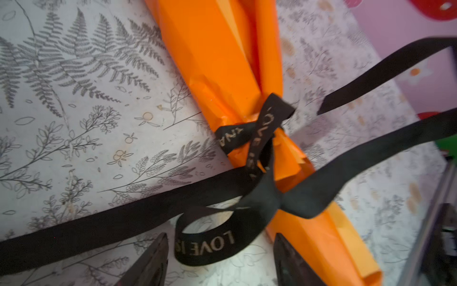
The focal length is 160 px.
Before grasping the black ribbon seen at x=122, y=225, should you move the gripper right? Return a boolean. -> False
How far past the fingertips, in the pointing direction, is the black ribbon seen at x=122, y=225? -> 0.9 inches.
